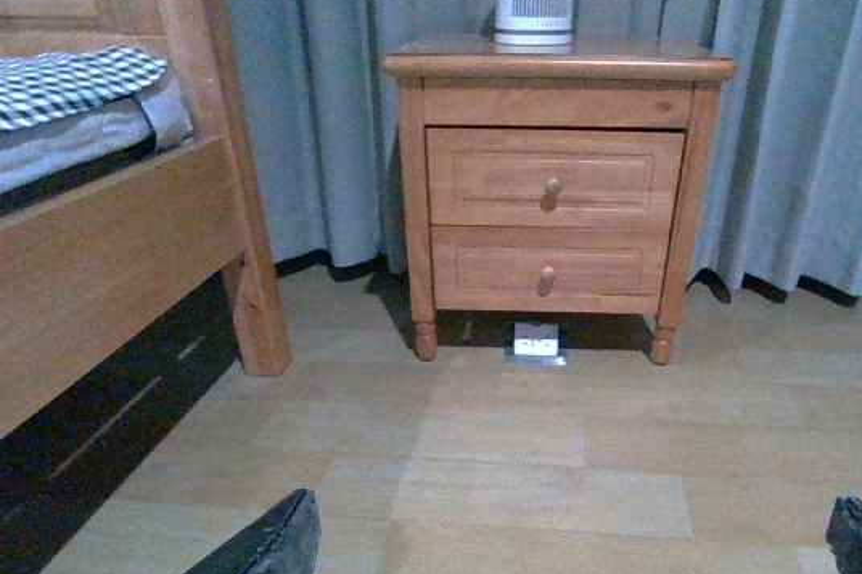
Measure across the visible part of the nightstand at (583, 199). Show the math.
True size ≈ 43.2 cm
Edges: (404, 196), (700, 202)
Size in the image = √((700 − 404)² + (202 − 196)²) = 296 px
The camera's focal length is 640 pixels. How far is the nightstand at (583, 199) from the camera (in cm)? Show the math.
Depth = focal length × true size ÷ size in the image = 640 × 43.2 ÷ 296 = 93.4 cm
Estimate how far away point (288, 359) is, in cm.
113.5
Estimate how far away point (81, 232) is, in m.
0.625
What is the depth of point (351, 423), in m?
1.002
